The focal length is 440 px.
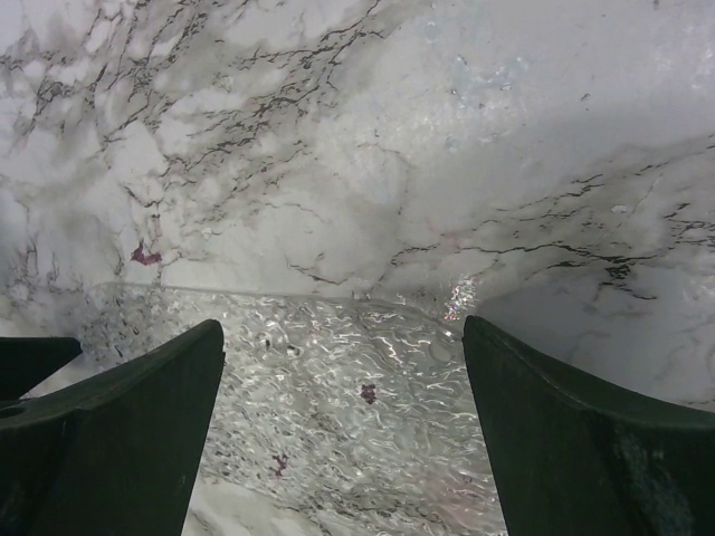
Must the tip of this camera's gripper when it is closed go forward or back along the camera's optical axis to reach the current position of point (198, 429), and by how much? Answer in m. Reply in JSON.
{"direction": "back", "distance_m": 0.026}

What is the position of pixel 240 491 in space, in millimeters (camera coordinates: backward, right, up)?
(-255, -71, -130)

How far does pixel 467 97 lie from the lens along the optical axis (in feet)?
0.43

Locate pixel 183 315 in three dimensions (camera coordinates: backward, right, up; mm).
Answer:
(-236, -96, -24)

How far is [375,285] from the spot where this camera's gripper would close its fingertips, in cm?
2.6

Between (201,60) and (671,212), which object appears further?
(201,60)

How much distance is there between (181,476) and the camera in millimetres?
112

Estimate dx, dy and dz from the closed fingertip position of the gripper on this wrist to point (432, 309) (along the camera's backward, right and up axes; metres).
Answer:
(-0.009, 0.032, 0.006)

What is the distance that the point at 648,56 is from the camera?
0.11 m

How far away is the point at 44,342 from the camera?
0.29m

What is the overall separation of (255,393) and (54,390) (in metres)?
0.25

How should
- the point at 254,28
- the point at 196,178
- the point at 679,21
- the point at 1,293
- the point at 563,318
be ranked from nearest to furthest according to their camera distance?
the point at 679,21 < the point at 563,318 < the point at 254,28 < the point at 196,178 < the point at 1,293

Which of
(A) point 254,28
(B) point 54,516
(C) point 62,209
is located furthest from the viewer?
(C) point 62,209

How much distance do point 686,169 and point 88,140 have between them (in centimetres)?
26.7

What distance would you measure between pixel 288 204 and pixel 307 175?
16mm

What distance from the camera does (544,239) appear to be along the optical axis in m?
0.13

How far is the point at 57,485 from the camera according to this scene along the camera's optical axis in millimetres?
67

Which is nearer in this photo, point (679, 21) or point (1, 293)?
point (679, 21)

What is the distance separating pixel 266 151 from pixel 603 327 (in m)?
0.14

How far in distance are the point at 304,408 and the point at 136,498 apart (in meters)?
0.12

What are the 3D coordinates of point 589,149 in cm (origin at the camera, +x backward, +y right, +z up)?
(-12.0, 6.3, 3.4)

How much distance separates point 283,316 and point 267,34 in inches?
4.50

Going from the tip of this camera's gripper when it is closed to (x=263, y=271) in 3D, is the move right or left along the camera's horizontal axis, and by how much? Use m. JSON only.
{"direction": "left", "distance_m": 0.038}

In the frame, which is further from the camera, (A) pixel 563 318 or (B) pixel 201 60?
(B) pixel 201 60

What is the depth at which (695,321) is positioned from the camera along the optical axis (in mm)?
118

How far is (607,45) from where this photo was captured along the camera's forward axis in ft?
0.36

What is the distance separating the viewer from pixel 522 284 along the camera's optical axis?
0.457 ft
